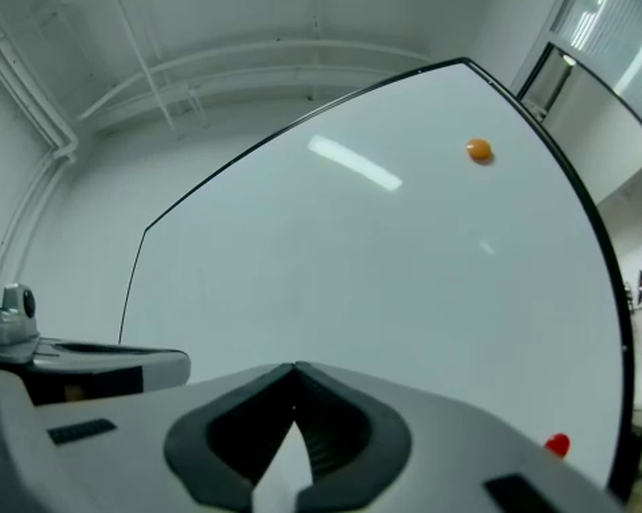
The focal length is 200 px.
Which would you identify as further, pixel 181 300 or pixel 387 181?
pixel 181 300

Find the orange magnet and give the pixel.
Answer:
(480, 151)

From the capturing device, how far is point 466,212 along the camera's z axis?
0.189 m

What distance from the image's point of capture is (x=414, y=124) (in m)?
0.256

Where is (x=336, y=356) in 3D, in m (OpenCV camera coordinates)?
(0.018, 0.104, 0.200)

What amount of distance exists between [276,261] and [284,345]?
0.382 ft

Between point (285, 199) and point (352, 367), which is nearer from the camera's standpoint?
point (352, 367)

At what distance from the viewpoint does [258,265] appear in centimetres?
29.7

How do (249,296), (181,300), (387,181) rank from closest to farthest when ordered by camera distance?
1. (387,181)
2. (249,296)
3. (181,300)

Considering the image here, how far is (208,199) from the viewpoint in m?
0.464

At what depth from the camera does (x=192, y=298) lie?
1.164 feet

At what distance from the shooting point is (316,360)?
0.208 metres

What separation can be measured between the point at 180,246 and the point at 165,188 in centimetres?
126.1

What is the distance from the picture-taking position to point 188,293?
14.52 inches

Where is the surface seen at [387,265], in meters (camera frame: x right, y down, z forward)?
(0.070, 0.009, 0.211)

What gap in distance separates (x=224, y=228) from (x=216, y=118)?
6.527 feet

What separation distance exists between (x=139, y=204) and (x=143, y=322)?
1.314 meters

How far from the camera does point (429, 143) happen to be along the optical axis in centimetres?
23.5
